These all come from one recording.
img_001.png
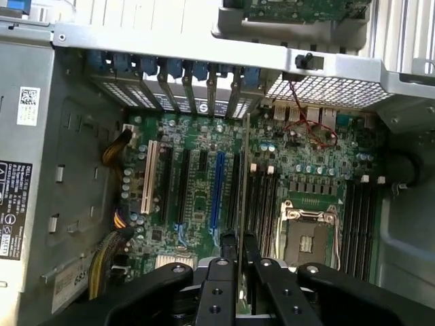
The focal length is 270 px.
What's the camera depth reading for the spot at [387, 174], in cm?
32.8 centimeters
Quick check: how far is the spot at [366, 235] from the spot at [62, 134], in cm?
34.4 centimeters
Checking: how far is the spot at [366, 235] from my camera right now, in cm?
32.7 centimeters
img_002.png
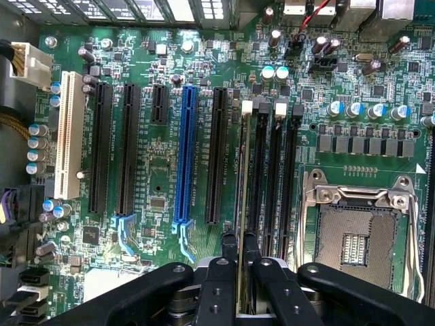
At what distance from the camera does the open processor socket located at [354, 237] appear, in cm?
17.4 centimeters
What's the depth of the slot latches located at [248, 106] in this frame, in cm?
16.2 centimeters
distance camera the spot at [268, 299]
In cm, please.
8.6 centimeters
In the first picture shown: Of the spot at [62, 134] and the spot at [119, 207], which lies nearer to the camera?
the spot at [62, 134]
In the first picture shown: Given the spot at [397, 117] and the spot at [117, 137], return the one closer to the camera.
the spot at [397, 117]
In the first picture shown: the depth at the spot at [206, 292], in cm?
8.6 centimeters
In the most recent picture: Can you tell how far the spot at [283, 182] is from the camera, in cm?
17.7 centimeters
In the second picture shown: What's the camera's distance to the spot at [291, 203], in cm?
17.7 centimeters
